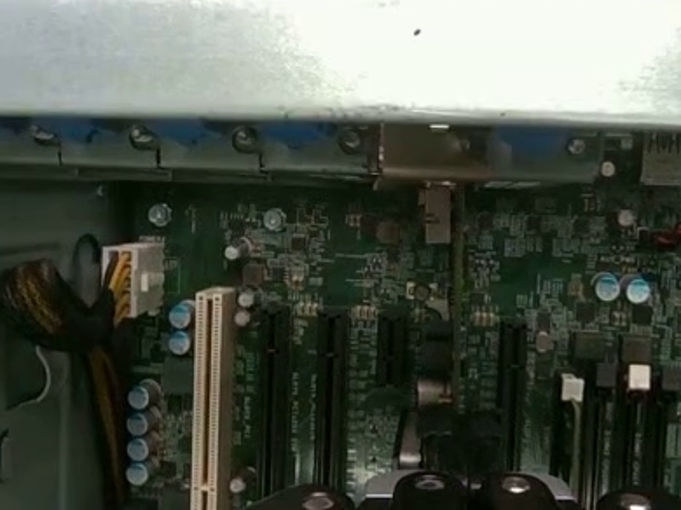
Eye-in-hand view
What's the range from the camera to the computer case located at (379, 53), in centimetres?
8.4 cm
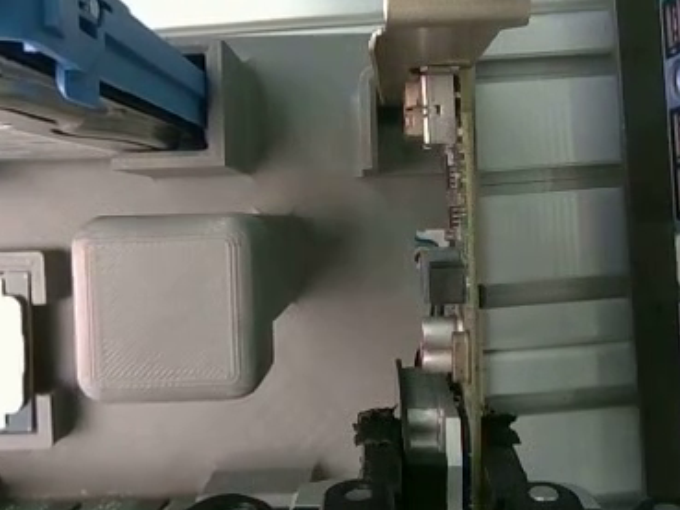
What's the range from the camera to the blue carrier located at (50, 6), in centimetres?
10.6 cm
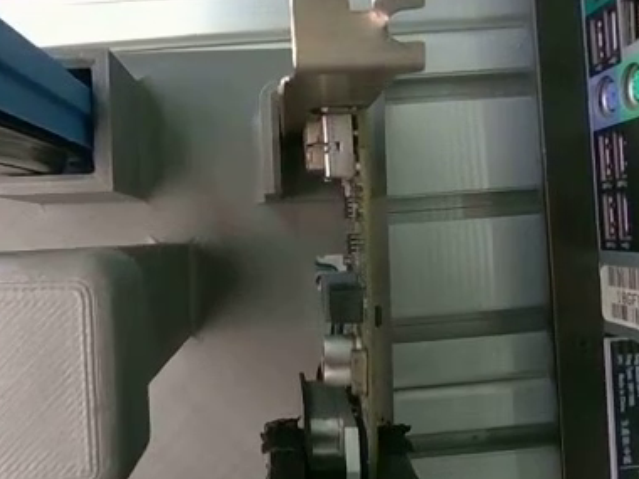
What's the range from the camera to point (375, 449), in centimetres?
14.2 cm
